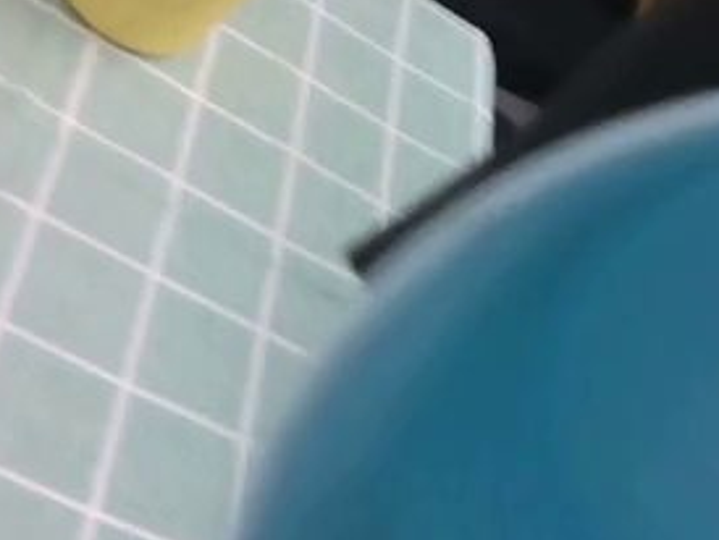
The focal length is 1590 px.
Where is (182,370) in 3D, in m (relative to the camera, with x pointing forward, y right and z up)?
(0.477, -0.052, -0.030)

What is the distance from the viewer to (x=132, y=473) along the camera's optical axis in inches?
17.34

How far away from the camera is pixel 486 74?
70.5cm

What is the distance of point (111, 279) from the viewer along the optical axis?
0.48 metres

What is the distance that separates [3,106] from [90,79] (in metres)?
0.04

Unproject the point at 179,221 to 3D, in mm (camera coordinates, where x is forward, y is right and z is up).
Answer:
(519, -57, 15)

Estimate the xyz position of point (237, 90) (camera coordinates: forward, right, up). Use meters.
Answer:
(0.584, -0.043, 0.064)

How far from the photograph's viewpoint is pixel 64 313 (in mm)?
463

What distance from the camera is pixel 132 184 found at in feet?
1.70

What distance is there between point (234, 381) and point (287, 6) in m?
0.20

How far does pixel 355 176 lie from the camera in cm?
59.5

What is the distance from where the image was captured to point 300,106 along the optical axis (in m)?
0.60

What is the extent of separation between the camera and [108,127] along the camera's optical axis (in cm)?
52.9

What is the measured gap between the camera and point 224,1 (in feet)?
1.79

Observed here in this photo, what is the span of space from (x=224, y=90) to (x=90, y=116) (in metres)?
0.07

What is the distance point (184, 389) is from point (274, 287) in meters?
0.07
